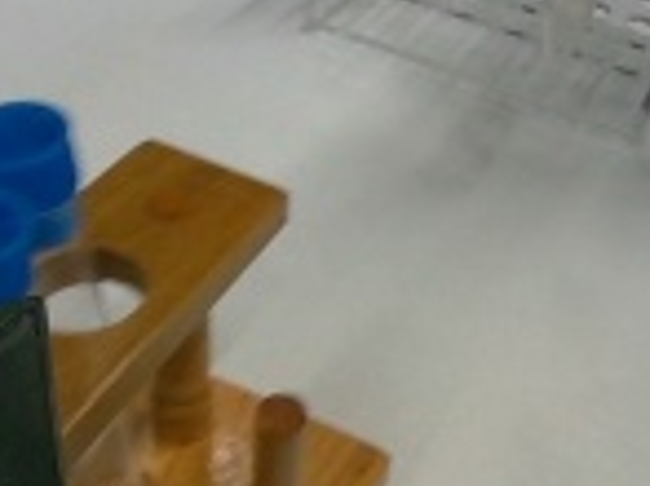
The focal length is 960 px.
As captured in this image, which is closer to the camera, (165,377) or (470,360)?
(165,377)

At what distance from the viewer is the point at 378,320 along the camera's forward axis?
297 millimetres

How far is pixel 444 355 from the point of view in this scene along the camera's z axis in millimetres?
288

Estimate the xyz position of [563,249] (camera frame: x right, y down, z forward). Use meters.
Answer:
(0.084, 0.002, 0.330)

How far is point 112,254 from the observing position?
18.7 centimetres

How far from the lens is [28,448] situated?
0.08m

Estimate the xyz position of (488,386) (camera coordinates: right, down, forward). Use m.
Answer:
(0.049, 0.043, 0.280)

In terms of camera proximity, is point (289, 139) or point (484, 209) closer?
point (484, 209)

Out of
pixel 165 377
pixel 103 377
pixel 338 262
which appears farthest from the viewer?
pixel 338 262

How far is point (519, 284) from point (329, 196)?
75mm

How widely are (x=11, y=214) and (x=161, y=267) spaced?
0.05 meters

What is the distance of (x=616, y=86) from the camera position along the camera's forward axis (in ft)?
1.36

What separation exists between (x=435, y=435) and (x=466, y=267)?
7.3 centimetres

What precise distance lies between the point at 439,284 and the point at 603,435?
0.07 m

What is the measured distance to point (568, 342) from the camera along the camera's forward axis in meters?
0.30

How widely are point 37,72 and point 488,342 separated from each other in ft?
0.68

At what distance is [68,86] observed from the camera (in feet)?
1.25

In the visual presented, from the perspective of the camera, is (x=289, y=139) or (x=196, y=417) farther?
(x=289, y=139)

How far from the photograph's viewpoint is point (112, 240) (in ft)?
0.62

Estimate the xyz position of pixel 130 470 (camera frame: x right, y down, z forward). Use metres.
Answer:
(-0.043, 0.051, 0.217)

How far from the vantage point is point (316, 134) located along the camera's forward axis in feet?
1.21

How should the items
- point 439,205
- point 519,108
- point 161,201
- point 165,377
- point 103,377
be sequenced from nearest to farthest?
1. point 103,377
2. point 161,201
3. point 165,377
4. point 439,205
5. point 519,108

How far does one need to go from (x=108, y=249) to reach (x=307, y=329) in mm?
114
